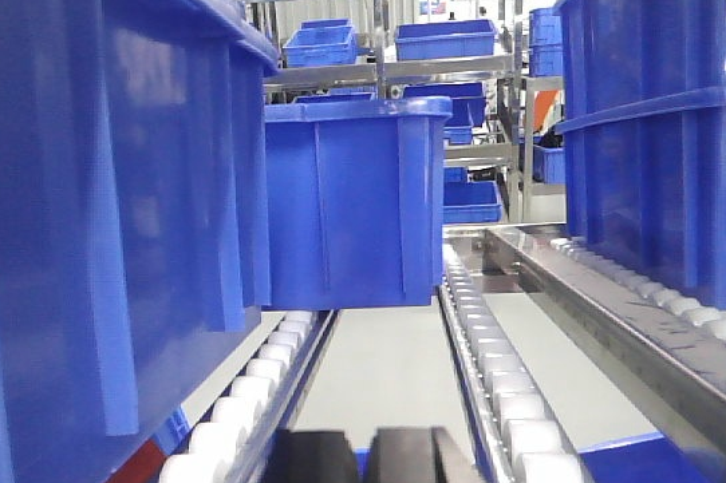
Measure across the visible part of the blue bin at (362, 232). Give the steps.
Actual size ≈ 17.0 cm
Endpoints: (358, 101), (365, 305)
Size in pixels = sqrt((365 - 358)^2 + (305 - 101)^2) = 204 px
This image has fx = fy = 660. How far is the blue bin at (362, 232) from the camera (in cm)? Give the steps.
Depth = focal length * actual size / size in pixels = 660 * 17.0 / 204 = 55.0 cm
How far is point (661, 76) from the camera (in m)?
0.593
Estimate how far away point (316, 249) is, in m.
0.565
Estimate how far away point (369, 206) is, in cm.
55.6
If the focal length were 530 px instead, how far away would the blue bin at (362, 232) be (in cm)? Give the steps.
Depth = focal length * actual size / size in pixels = 530 * 17.0 / 204 = 44.2 cm
